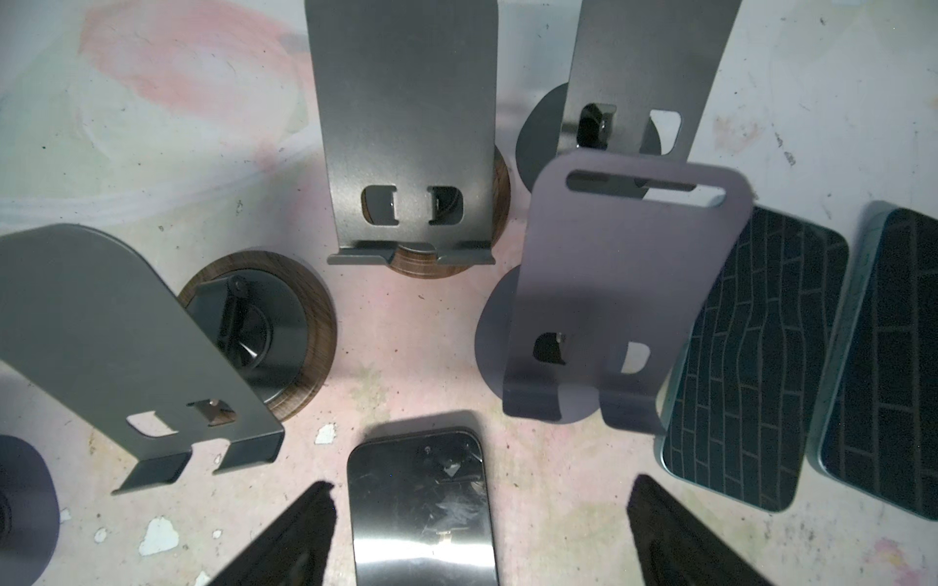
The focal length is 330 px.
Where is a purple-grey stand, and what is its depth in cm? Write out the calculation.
Position in the image: (610, 283)
Edge pixels: (523, 253), (693, 321)
Size in pixels = √((693 − 523)² + (321 − 253)²) = 183 px
Physical size ≈ 6.0 cm
Distance from the camera = focal length × physical size ÷ size in pixels = 330 × 6.0 ÷ 183 = 10.8 cm
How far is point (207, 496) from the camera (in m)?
0.178
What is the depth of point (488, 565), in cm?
17.0
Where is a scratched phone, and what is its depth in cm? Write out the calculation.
Position in the image: (418, 495)
Edge pixels: (351, 519), (488, 505)
Size in pixels = √((488 − 351)² + (519 − 505)²) = 138 px
Physical size ≈ 7.1 cm
Distance from the camera = focal length × physical size ÷ size in pixels = 330 × 7.1 ÷ 138 = 17.0 cm
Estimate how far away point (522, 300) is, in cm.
11.0
